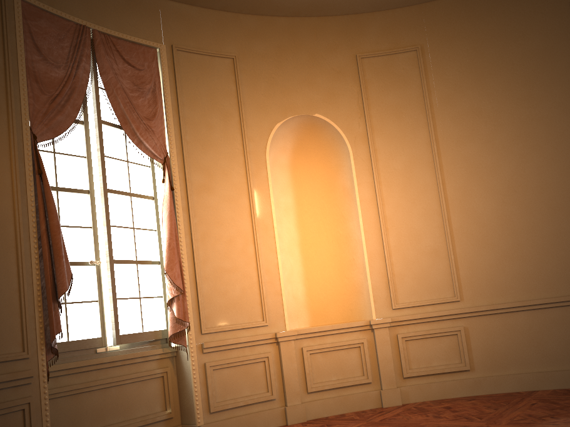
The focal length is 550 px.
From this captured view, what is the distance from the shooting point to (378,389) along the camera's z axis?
555cm

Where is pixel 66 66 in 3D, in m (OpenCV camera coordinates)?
(-1.79, -1.20, 4.70)

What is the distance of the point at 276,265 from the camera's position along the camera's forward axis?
18.3ft

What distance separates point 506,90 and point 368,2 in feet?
5.76

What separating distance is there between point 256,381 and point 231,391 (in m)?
0.27

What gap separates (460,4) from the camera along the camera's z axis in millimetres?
6129

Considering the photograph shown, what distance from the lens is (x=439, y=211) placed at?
19.2 ft

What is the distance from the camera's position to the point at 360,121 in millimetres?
6087

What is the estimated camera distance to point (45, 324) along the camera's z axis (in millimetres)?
4153

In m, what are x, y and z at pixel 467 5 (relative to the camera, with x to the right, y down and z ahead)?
(1.98, -2.24, 6.10)

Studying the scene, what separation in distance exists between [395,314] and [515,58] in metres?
2.95

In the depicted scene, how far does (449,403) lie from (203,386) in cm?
237

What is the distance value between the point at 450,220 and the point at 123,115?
3.40 m

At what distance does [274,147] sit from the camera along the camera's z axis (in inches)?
242

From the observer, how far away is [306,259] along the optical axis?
6.16 metres

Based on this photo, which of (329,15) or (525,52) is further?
(329,15)

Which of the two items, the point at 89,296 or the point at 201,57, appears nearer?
the point at 89,296

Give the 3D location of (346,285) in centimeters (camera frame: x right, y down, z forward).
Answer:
(68, 79, 606)

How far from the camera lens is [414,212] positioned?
5887mm

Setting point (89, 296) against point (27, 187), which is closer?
point (27, 187)

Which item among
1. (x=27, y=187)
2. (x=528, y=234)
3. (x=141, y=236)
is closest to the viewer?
(x=27, y=187)

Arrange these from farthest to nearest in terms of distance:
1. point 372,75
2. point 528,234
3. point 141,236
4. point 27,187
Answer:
point 372,75 → point 528,234 → point 141,236 → point 27,187

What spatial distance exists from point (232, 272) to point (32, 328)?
75.9 inches
